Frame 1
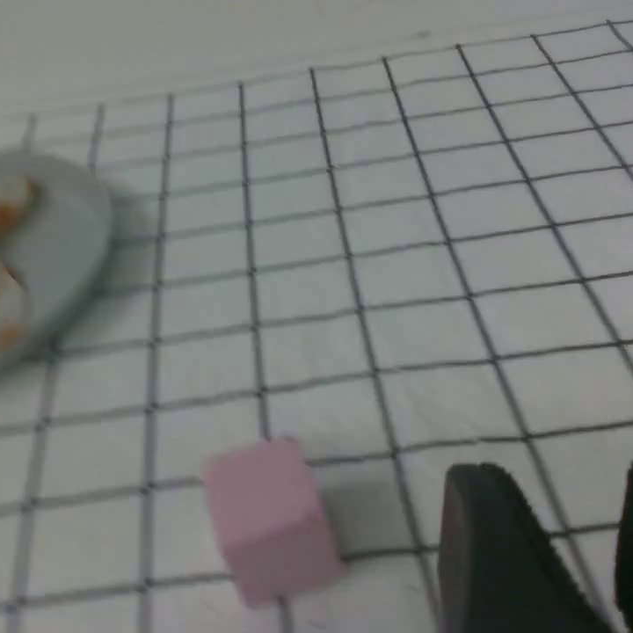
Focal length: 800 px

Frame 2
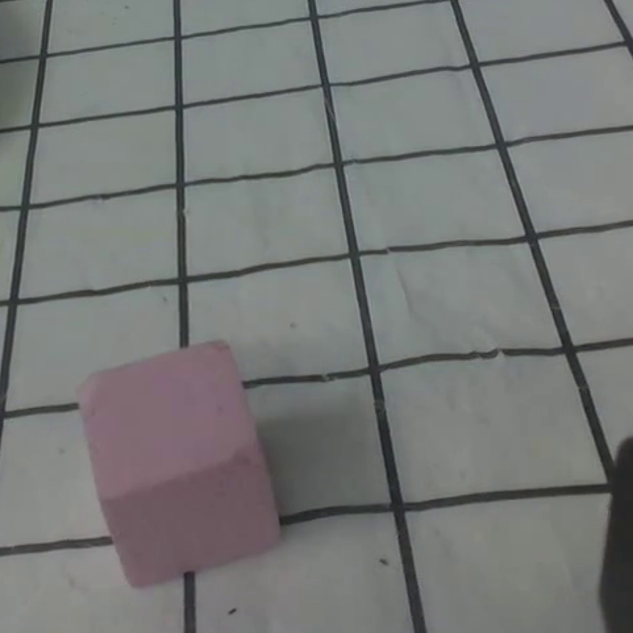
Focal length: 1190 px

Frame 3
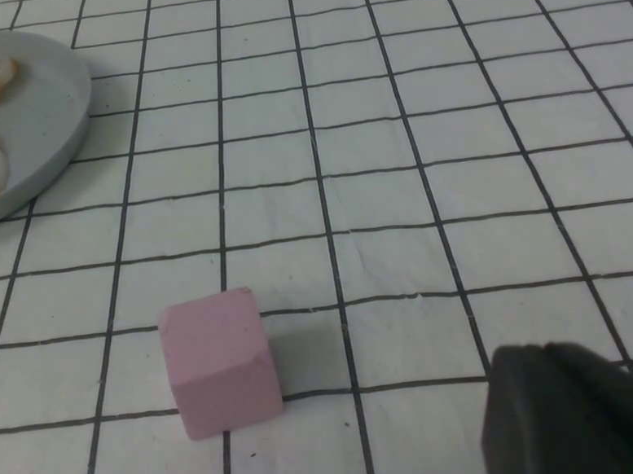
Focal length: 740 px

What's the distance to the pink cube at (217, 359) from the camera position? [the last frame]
24.3 centimeters.

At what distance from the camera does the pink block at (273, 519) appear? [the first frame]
24.3 centimeters.

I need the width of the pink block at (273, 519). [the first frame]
3.5 centimeters.

